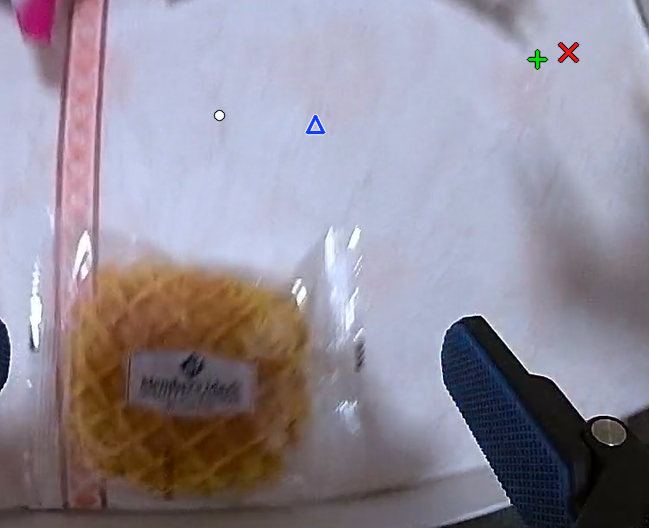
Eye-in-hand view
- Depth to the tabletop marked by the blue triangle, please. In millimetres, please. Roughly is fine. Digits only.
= 233
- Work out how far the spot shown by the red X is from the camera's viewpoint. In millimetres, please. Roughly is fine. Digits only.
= 282
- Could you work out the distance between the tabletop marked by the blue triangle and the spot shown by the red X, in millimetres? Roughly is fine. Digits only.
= 176
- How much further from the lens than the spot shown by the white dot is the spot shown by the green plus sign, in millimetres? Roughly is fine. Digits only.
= 51
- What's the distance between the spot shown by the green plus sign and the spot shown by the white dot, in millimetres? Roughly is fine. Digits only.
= 187
